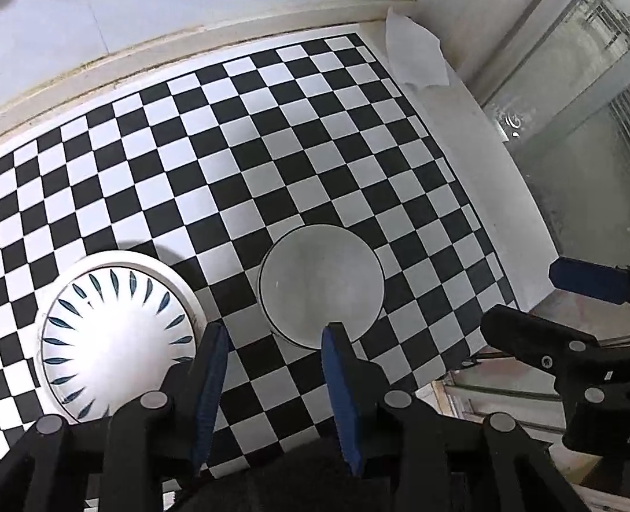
between the white paper at 415,50 and the plain white bowl at 322,287 which is further from camera
Answer:
white paper
What's the depth of the checkered mat at 212,171 in this frame (millimeters)? Digits only.
Answer:
421
Could you check if pixel 516,160 is closer to the camera than 1300 millimetres?
Answer:
Yes
Determine whether pixel 417,8 is positioned farther from the camera than pixel 38,252.
Answer:
Yes
how far between pixel 439,312 and pixel 516,160
(in millimeters) Digits only.
Answer:
435
If you measured straight from pixel 486,61 to pixel 197,277 with a ruler, what would you get (millimeters)? Digits only.
Answer:
640
